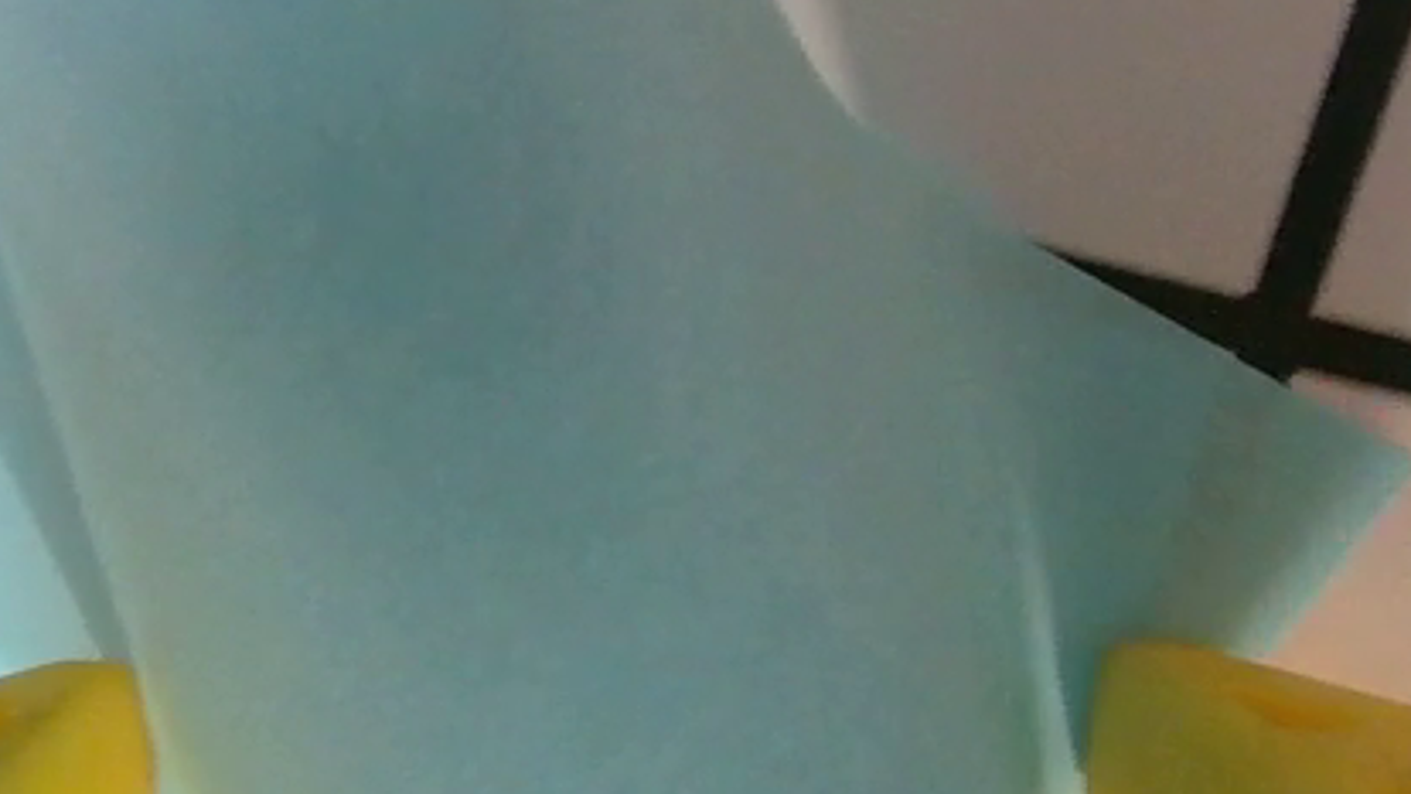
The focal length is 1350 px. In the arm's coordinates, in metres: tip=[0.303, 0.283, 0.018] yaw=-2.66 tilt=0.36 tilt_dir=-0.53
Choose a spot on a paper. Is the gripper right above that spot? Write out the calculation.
Paper: at (618, 519)
Spot straight below the gripper: (619, 702)
Offset right in the picture ≈ 0.001 m
Offset up in the picture ≈ 0.014 m
Picture right, in the arm's axes = (cos(yaw), sin(yaw)) = (cos(-2.66), sin(-2.66)) = (-0.886, -0.463)
Picture up, in the arm's axes = (-sin(yaw), cos(yaw)) = (0.463, -0.886)
Move = offset right × picture right + offset up × picture up = 0.001 × (-0.886, -0.463) + 0.014 × (0.463, -0.886) = (0.006, -0.013) m
Goal = tip + move = (0.303, 0.283) + (0.006, -0.013) = (0.309, 0.270) m
Distance to move = √(0.006² + (-0.013)²) = 0.014 m
Lined up (within 0.02 m)? 0.014 < 0.02, so yes
